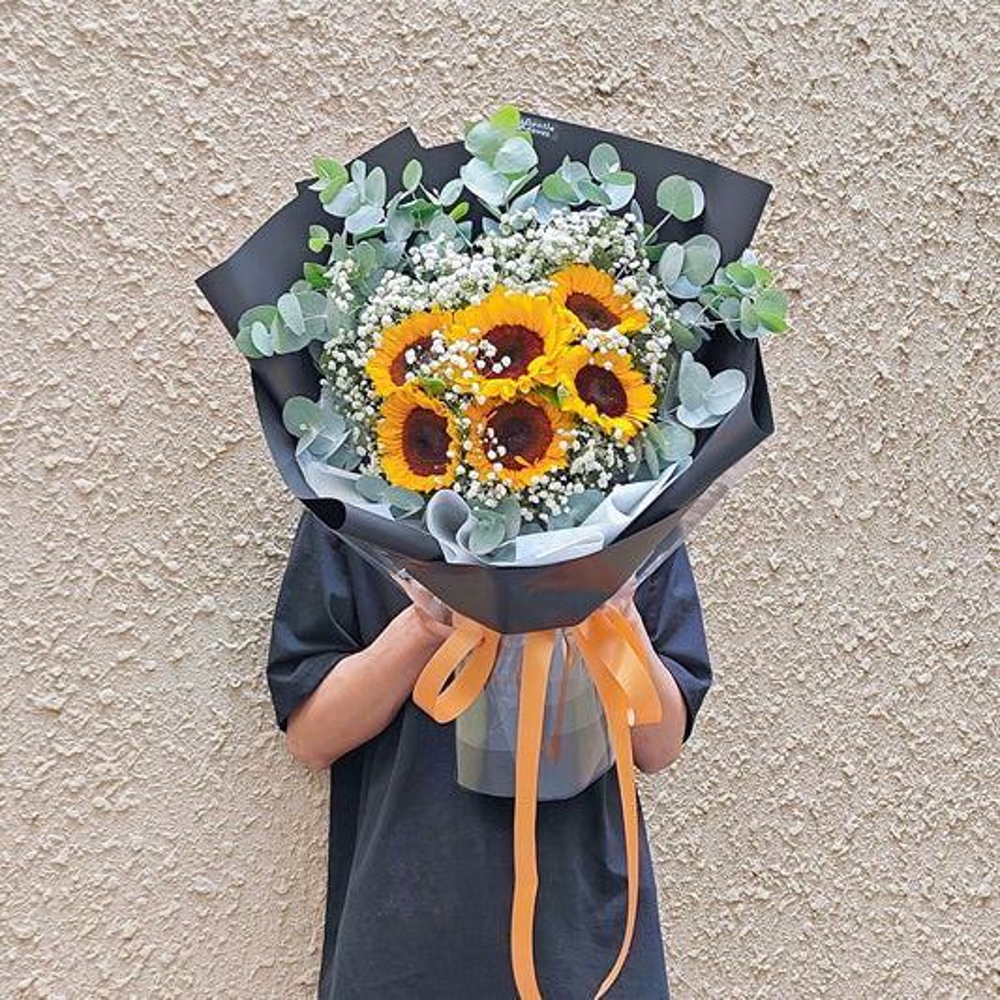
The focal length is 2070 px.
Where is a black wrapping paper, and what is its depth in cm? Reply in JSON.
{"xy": [411, 543], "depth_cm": 191.1}
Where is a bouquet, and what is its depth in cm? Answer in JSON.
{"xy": [515, 415], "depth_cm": 193.2}
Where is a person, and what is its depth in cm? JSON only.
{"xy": [445, 828], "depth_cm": 221.9}
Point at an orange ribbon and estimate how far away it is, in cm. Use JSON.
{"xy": [620, 710], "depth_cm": 208.3}
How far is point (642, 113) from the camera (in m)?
2.650
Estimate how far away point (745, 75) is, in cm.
269.3
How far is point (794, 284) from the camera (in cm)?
273.0
